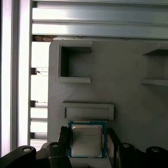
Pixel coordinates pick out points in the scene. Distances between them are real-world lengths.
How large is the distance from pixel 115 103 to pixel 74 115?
0.050 metres

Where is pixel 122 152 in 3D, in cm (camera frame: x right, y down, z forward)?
(2.4, 4.4, 10.2)

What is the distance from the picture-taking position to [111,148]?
0.126 metres

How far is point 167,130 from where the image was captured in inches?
7.47

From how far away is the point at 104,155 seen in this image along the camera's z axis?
155 millimetres

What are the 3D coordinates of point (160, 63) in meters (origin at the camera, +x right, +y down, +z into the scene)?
(0.088, -0.023, 0.185)

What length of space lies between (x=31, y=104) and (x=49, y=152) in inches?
4.19

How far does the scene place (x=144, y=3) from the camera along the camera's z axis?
18.7 centimetres

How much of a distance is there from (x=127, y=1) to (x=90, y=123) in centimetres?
14.6

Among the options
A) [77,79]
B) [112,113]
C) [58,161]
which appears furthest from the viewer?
[112,113]

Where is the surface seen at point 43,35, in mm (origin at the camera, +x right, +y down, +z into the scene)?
(-49, -59, 194)

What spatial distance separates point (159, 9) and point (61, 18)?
0.385 feet

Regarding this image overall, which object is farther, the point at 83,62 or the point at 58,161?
the point at 83,62

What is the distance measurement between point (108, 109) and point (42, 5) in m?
0.144

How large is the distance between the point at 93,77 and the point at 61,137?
0.079m

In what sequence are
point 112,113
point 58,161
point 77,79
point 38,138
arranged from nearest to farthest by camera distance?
point 58,161 → point 77,79 → point 112,113 → point 38,138

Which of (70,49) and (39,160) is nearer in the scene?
(39,160)

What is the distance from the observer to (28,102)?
0.637 ft

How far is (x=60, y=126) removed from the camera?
0.188 meters

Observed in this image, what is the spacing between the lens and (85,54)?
0.184 m

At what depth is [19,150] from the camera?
0.099 meters

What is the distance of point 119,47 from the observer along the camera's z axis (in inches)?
7.25

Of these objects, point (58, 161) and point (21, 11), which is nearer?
point (58, 161)
